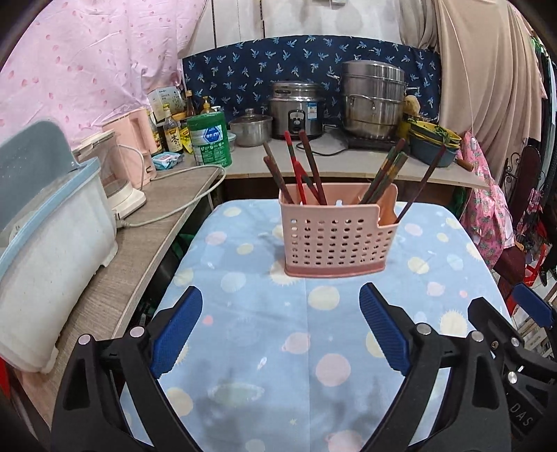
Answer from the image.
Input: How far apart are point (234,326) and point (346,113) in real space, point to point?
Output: 840 mm
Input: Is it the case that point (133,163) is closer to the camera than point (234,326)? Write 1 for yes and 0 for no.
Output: 0
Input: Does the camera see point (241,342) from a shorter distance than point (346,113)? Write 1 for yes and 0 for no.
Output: 1
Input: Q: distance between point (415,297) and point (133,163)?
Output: 775 mm
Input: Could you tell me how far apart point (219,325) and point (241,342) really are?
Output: 46 mm
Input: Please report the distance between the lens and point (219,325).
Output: 296 mm
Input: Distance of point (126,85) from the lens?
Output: 533 mm
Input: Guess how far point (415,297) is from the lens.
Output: 296 mm
